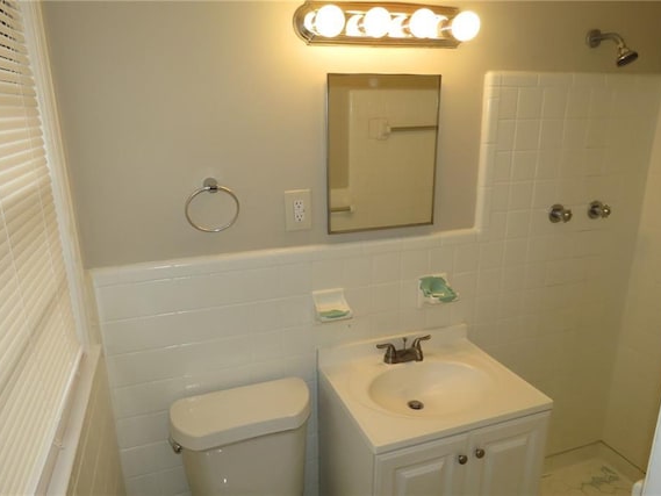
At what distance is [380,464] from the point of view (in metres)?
1.22

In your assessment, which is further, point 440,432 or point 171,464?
point 171,464

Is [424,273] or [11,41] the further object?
[424,273]

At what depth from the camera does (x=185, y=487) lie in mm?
1594

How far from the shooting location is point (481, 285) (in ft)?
5.81

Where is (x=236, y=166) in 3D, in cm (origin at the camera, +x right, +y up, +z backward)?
(-27, 24, -136)

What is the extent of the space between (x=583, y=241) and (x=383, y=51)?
113 cm

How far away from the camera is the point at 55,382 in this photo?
0.97 metres

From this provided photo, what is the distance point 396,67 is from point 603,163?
3.14ft

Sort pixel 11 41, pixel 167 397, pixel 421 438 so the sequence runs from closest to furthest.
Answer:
pixel 11 41 < pixel 421 438 < pixel 167 397

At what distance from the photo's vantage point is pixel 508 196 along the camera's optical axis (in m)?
1.72

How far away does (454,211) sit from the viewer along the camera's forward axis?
1670 mm

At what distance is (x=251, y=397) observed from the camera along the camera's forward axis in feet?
4.72

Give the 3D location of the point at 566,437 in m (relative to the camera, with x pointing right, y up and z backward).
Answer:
(1.09, -0.88, -2.19)

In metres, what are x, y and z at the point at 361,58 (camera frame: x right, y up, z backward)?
(0.09, 0.57, -1.41)

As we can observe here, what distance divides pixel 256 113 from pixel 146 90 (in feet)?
0.97

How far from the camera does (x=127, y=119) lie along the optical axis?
1232 mm

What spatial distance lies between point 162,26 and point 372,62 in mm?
602

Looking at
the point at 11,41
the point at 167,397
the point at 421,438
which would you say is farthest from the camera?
the point at 167,397

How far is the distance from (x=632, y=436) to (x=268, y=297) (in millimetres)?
1822

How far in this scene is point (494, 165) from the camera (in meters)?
1.66

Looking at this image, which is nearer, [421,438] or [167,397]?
[421,438]

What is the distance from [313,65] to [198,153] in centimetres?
42
